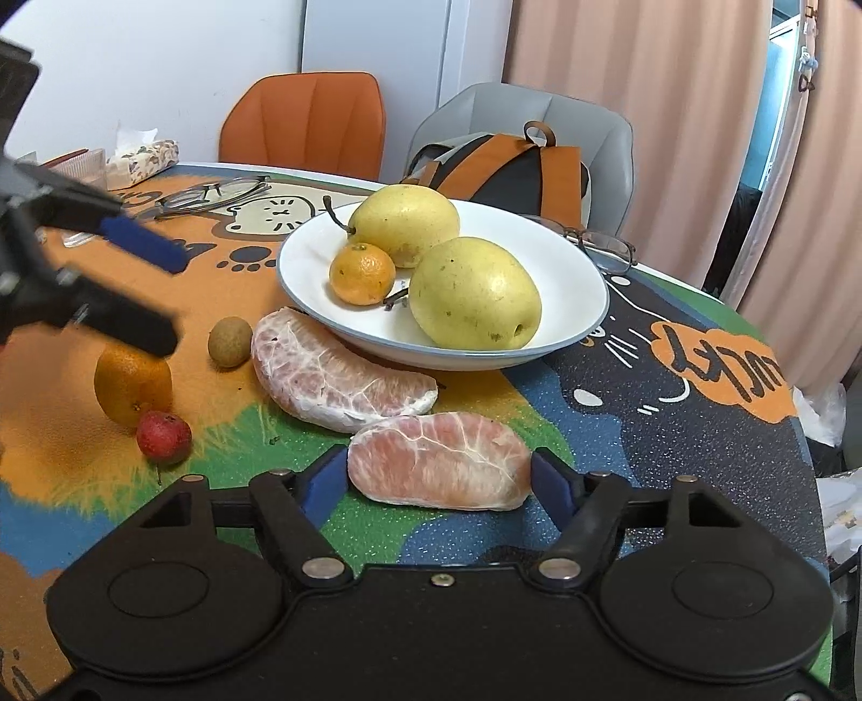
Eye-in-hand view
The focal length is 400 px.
Operator: If I tell someone to run a cable straight from the camera to one object, which needs less cable, the red fruit at column 163, row 435 or the small orange at column 362, row 274?
Robot: The red fruit.
Operator: If this photo were flipped left-to-right, would the small orange at column 362, row 274 be to the right or left of the red fruit at column 163, row 435?
Robot: Left.
Operator: Assuming x increases rightward, does the tissue box at column 141, row 159 have a larger x-coordinate than the image's centre pixel?
Robot: No.
Operator: If a tool sweeps the small orange at column 362, row 274 leftward in the camera image, does the small orange at column 362, row 274 get closer to the red fruit at column 163, row 435?
Robot: Yes.
Operator: If you cropped rows off the top of the photo one at a time, which of the red fruit at column 163, row 435 or the small orange at column 362, row 274 would disappear first?
Robot: The small orange.
